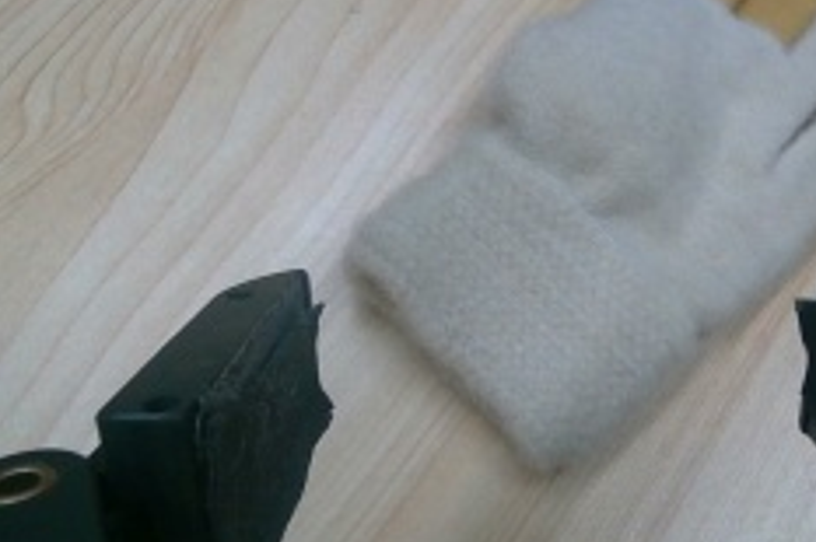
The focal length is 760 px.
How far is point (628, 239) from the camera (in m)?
0.184
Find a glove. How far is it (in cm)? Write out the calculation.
Position in the image: (681, 131)
Endpoints: (533, 28), (775, 281)
Size in pixels = sqrt((775 - 533)^2 + (281 - 28)^2) = 350 px
Real size ≈ 9.0 cm
Distance = focal length * real size / size in pixels = 760 * 9.0 / 350 = 19.5 cm
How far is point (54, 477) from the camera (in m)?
0.071
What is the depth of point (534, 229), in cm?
17.9
